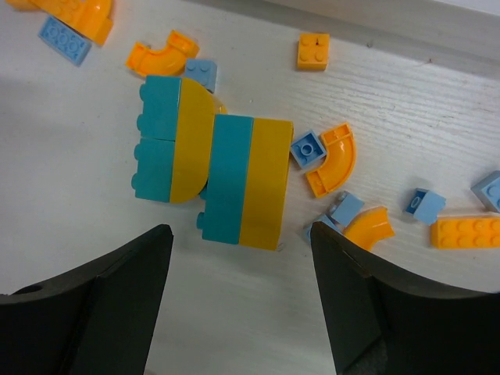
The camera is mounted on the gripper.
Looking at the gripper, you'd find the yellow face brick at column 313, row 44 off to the right in this shot.
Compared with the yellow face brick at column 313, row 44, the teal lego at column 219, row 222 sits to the left in the photo.
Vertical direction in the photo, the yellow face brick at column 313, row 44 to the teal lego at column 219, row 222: down.
